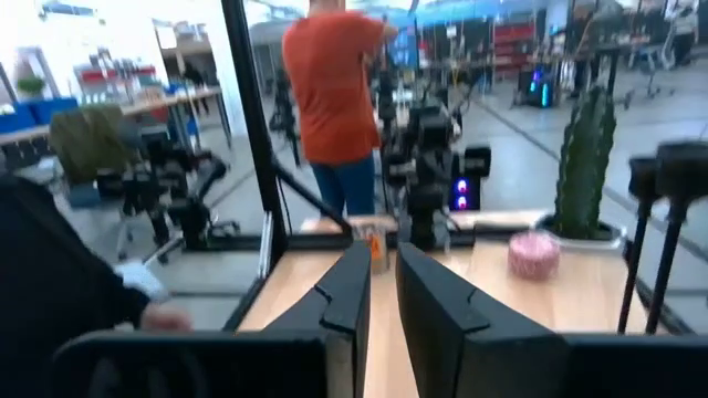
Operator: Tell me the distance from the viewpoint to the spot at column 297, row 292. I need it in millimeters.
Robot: approximately 746 millimeters
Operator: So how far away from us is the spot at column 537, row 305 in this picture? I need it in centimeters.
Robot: approximately 42.1 centimeters
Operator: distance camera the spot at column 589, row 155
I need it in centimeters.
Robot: approximately 52.5 centimeters
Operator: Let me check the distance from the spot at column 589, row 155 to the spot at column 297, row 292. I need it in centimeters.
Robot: approximately 57.5 centimeters
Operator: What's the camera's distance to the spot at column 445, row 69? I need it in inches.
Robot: approximately 180.7 inches
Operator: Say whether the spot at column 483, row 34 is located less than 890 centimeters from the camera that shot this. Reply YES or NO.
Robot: YES
